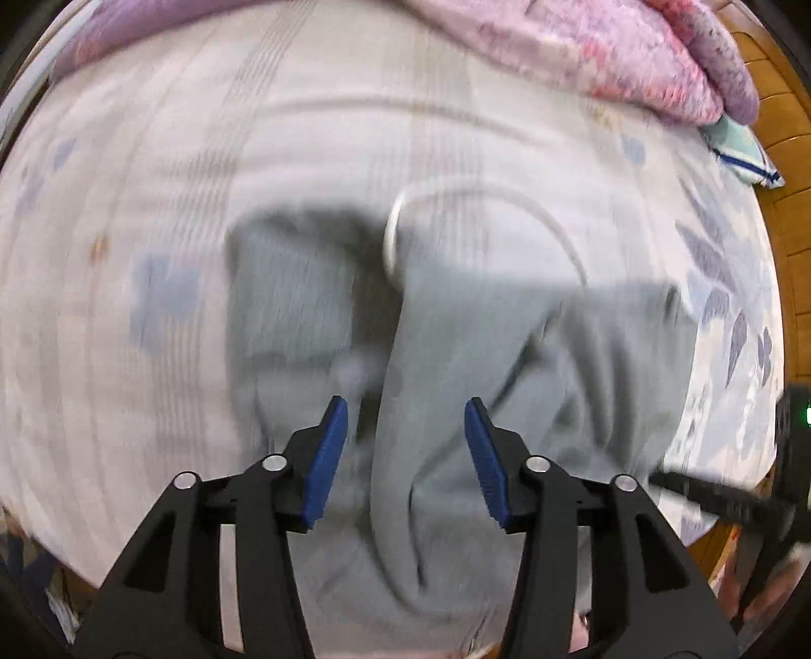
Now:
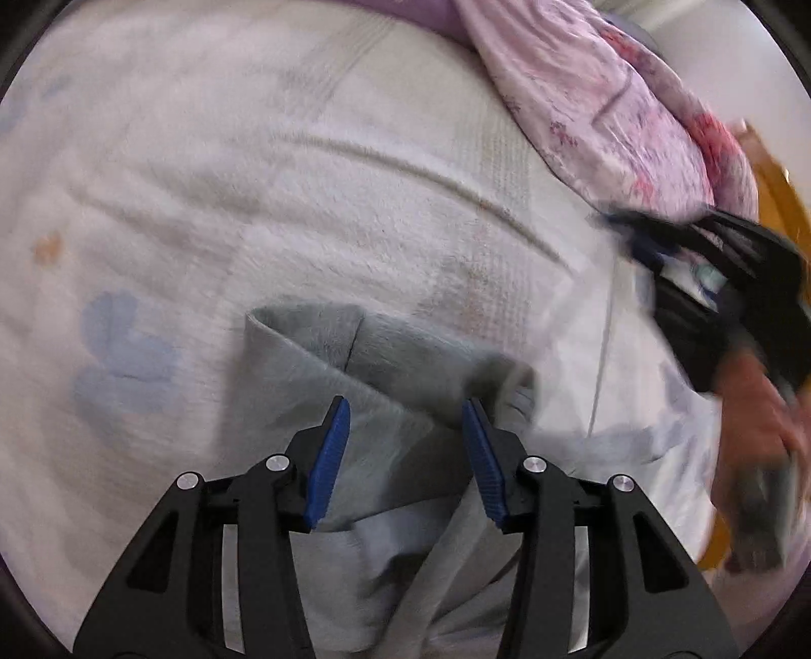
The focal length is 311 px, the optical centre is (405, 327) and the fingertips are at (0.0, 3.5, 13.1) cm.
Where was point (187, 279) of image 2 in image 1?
[196, 228]
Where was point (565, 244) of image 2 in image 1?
[519, 119]
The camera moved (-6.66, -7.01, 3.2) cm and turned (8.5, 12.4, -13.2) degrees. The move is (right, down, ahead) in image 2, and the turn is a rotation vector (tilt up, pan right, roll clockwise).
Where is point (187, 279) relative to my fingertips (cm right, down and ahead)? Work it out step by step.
In image 1: (196, 228)
Lens distortion: too large to triangulate
Depth by eye: about 15.1 cm
Right of the camera: about -13.0 cm
Down from the camera: about -2.8 cm
Offset = (right, down, depth) - fingertips = (-13.0, -2.8, 15.1) - (0.0, 3.5, 13.1) = (-13.0, -6.3, 2.0) cm
Between the fingers? no
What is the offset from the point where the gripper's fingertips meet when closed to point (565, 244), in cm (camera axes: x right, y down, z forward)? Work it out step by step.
In image 1: (519, 119)
Lens distortion: too large to triangulate
Depth by eye: about 29.4 cm
Right of the camera: about 17.3 cm
Down from the camera: about -8.9 cm
Offset = (right, down, depth) - fingertips = (17.3, -8.9, 29.4) - (0.0, 3.5, 13.1) = (17.3, -12.4, 16.3) cm
Between the fingers? no
